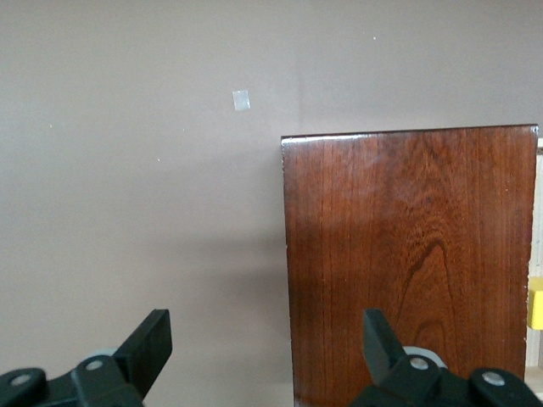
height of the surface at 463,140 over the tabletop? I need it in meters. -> Its height is 0.210 m.
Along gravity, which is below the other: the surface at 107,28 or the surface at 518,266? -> The surface at 107,28 is lower.
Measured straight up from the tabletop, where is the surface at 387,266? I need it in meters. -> Its height is 0.213 m.
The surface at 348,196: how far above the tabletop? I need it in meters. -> It's 0.212 m up.
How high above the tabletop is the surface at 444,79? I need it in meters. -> Its height is 0.000 m.
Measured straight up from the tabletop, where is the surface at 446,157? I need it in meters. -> Its height is 0.211 m.
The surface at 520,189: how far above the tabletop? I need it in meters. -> Its height is 0.210 m.
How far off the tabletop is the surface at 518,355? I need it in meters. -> It's 0.211 m up.
